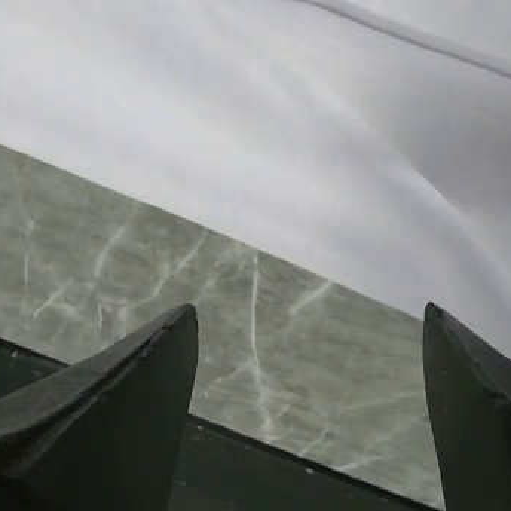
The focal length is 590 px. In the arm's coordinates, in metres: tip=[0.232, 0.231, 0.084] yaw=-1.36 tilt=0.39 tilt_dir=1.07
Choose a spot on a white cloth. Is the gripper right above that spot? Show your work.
White cloth: pixel (391, 167)
Where the gripper would land: (374, 186)
Error right in the image: about 0.005 m
Error up in the image: about 0.008 m
Image right, in the arm's axes = (cos(yaw), sin(yaw)) = (cos(-1.36), sin(-1.36)) = (0.209, -0.978)
Image up, in the arm's axes = (-sin(yaw), cos(yaw)) = (0.978, 0.209)
Move = error right * image right + error up * image up = 0.005 * (0.209, -0.978) + 0.008 * (0.978, 0.209) = (0.009, -0.003) m
Goal = tip + move = (0.232, 0.231) + (0.009, -0.003) = (0.241, 0.228) m
Distance to move = sqrt(0.009^2 + (-0.003)^2) = 0.009 m
Lined up (within 0.02 m)? 0.009 < 0.02, so yes
